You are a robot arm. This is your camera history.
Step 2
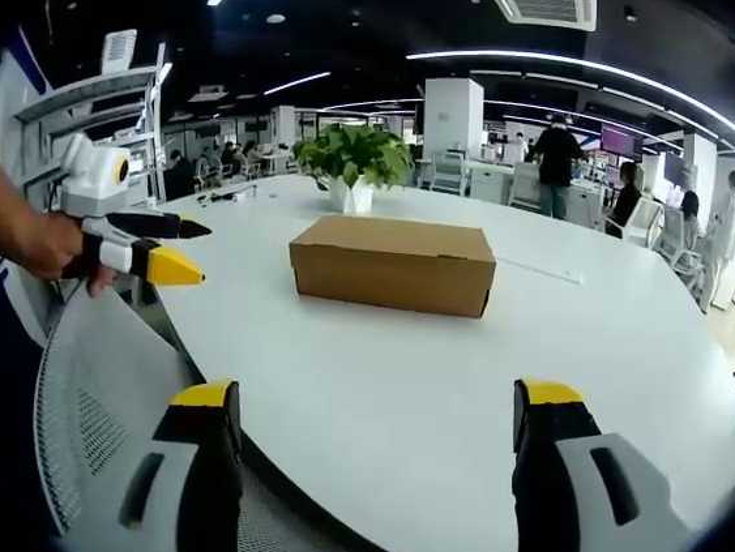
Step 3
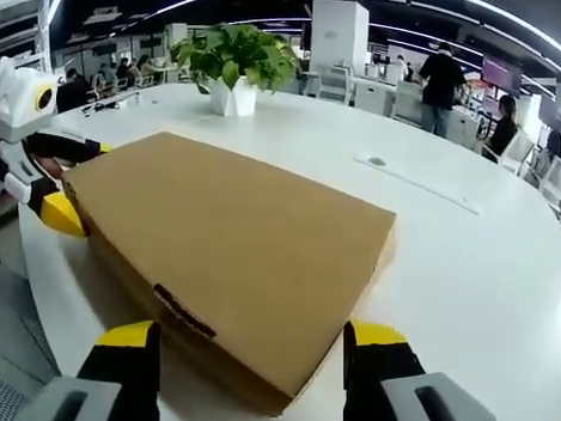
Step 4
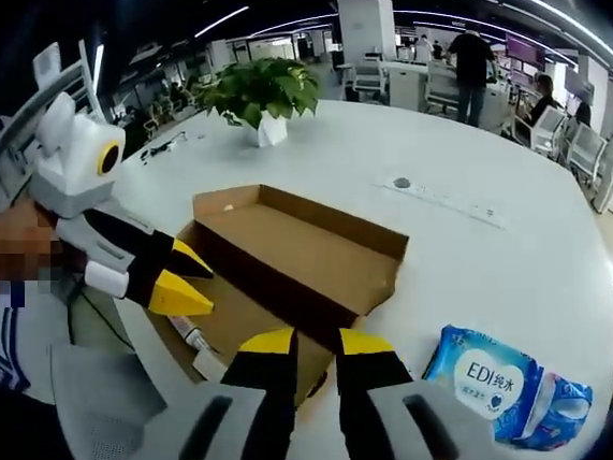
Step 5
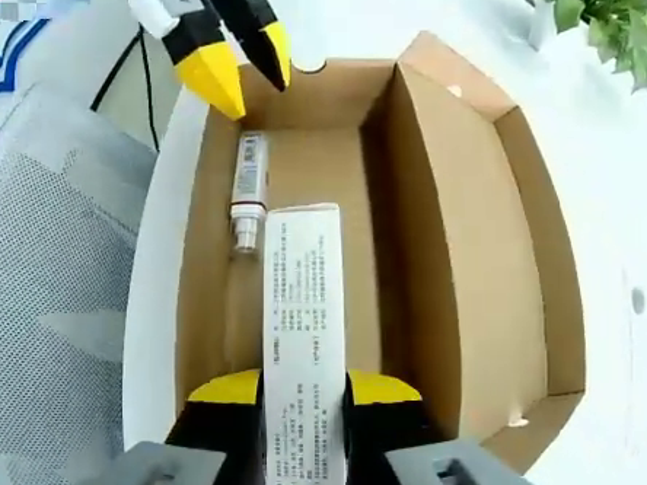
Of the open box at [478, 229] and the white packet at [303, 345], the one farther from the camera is the open box.
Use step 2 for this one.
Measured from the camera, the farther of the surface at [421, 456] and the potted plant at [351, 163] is the potted plant at [351, 163].
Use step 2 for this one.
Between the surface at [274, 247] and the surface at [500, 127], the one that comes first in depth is the surface at [274, 247].
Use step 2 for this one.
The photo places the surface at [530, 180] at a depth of 2674 millimetres.
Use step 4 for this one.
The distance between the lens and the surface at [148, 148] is 1125 millimetres.
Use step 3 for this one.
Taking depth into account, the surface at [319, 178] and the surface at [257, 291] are 333 millimetres apart.
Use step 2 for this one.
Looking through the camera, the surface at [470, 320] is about 380 millimetres away.
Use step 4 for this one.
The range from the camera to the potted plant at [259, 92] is 537 millimetres.
